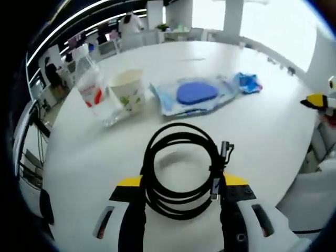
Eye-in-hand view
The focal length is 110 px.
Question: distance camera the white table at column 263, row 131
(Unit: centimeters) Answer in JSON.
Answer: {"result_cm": 20.0}

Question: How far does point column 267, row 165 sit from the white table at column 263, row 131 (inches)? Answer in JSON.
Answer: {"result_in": 3.3}

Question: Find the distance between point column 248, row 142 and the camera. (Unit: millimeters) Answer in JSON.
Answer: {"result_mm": 186}

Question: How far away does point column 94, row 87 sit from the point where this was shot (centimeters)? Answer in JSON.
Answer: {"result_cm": 13.8}

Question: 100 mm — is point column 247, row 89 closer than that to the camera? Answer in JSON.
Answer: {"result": false}

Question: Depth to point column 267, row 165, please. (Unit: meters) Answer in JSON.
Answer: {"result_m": 0.153}

